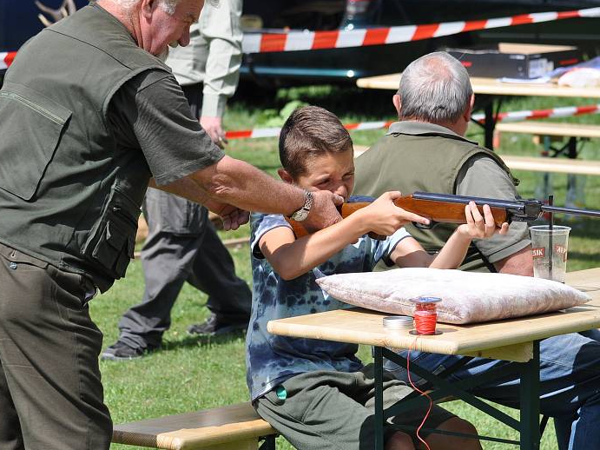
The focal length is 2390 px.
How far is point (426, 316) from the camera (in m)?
6.073
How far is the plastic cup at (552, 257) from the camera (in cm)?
726.1
